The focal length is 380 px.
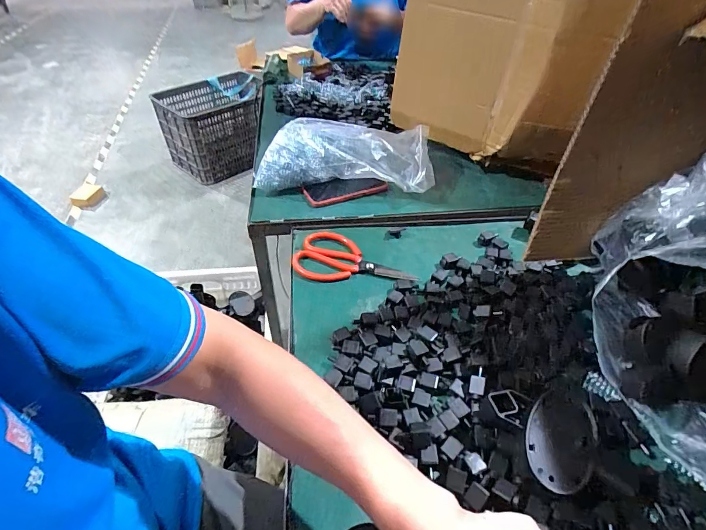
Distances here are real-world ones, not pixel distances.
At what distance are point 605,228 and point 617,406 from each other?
235 millimetres

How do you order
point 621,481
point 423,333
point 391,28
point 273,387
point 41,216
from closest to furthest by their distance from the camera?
1. point 41,216
2. point 273,387
3. point 621,481
4. point 423,333
5. point 391,28

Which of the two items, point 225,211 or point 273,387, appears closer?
point 273,387

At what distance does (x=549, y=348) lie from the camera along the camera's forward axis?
0.49 meters

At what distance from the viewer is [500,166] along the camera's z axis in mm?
805

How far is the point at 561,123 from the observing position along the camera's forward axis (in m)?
0.69

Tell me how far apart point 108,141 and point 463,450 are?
2.42m

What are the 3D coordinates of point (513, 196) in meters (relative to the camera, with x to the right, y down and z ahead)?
(0.316, -0.135, 0.754)

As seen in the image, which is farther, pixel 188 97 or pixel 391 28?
pixel 188 97

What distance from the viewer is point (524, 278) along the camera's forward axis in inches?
22.69

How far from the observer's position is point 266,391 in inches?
11.40

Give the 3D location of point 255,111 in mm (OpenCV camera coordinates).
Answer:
(-485, -762, 1900)

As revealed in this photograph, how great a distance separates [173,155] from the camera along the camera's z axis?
1.96 m

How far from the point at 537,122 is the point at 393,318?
460 millimetres

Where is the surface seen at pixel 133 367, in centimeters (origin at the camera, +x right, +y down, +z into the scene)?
(-14.2, 6.6, 24.7)

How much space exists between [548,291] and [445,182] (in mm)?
314

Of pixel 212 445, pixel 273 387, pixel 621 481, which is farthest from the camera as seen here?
pixel 212 445

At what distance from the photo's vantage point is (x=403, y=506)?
0.26 m

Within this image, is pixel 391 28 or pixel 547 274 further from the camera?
pixel 391 28

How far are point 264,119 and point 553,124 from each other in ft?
2.27

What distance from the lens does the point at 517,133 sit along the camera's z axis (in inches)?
27.66

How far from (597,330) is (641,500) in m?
0.19

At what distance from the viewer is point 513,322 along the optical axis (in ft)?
1.65
